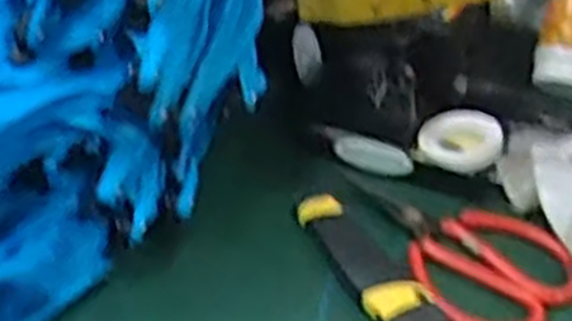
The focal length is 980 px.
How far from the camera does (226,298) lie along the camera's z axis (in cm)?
64.9

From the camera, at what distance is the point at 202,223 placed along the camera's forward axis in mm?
701

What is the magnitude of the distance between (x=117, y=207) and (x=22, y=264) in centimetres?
7.1

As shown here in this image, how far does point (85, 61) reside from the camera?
0.617m

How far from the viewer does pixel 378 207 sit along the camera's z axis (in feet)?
2.344

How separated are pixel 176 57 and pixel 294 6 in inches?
6.27

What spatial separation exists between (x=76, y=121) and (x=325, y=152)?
21.3 centimetres

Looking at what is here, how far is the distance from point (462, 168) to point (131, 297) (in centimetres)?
26.1

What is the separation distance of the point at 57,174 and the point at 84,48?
97 mm

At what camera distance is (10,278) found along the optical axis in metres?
0.605

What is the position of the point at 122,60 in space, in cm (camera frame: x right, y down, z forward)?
(-10.5, -6.4, 62.1)

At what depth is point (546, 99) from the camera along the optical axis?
80.4 cm

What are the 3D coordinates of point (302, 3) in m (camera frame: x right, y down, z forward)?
(0.013, -0.122, 0.759)

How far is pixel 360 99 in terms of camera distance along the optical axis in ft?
2.431

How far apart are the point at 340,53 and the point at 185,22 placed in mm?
169

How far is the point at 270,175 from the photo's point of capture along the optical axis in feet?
2.422

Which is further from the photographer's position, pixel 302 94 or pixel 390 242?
pixel 302 94

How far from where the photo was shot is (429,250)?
0.676 metres

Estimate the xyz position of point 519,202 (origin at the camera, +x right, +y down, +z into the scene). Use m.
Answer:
(0.164, 0.029, 0.707)
